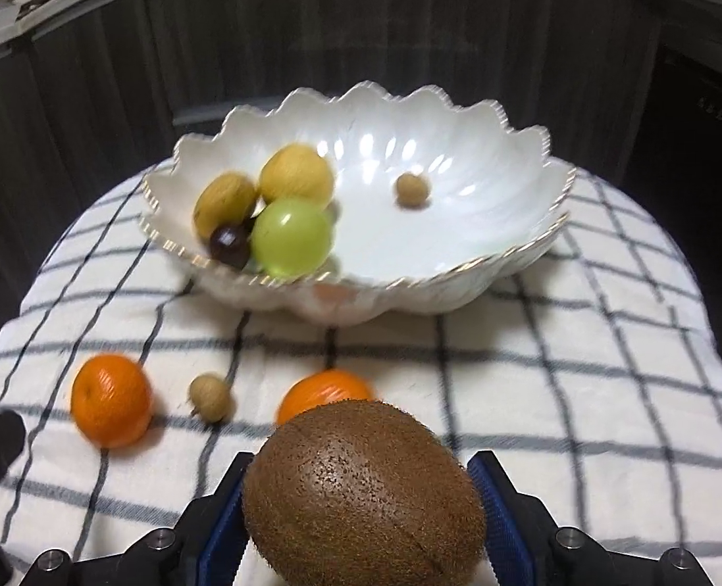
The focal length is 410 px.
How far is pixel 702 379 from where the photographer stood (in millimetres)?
189

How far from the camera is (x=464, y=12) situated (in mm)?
597

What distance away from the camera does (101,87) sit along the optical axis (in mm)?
712

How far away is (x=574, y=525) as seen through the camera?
0.14m

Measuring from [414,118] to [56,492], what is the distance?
15.47 inches

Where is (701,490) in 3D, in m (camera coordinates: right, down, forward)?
(0.181, 0.096, 0.138)

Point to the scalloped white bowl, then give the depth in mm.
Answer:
(489, 266), 169 mm

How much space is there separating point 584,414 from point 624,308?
0.328ft

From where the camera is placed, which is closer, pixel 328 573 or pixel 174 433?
pixel 328 573

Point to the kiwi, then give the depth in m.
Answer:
[364, 510], 0.072 m

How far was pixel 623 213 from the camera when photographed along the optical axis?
1.071 ft

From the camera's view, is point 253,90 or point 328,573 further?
point 253,90

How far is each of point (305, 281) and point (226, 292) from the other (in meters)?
0.05

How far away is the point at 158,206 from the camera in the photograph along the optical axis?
238mm

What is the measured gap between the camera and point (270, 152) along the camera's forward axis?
0.34 m

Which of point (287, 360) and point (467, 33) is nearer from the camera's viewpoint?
point (287, 360)

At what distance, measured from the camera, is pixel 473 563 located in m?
0.07

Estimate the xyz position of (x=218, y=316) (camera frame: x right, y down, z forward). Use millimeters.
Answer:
(-88, 13, 241)

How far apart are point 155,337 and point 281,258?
9.5 centimetres
